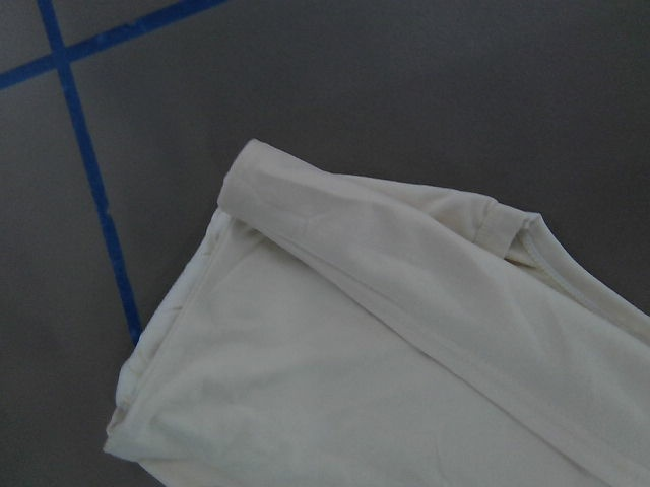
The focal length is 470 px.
[request] i need the depth for point <96, 308>
1: 0.175 metres
2: 0.318 metres
3: 1.045 metres
4: 0.576 metres
[reply] 2
[request] i need the depth for point <561, 41>
1: 0.145 metres
2: 0.249 metres
[reply] 2
[request] i need the depth for point <174, 394>
1: 0.974 metres
2: 0.275 metres
3: 0.517 metres
[reply] 2
[request] i need the depth for point <266, 45>
1: 0.277 metres
2: 0.147 metres
[reply] 1
[request] i need the depth for point <527, 325>
1: 0.165 metres
2: 0.243 metres
[reply] 2
[request] i need the depth for point <380, 223>
1: 0.830 metres
2: 1.503 metres
3: 0.458 metres
4: 0.253 metres
[reply] 4
[request] Can you estimate how far point <380, 223> is from point <174, 394>?
1: 0.092 metres
2: 0.156 metres
3: 0.265 metres
4: 0.054 metres
[reply] 2
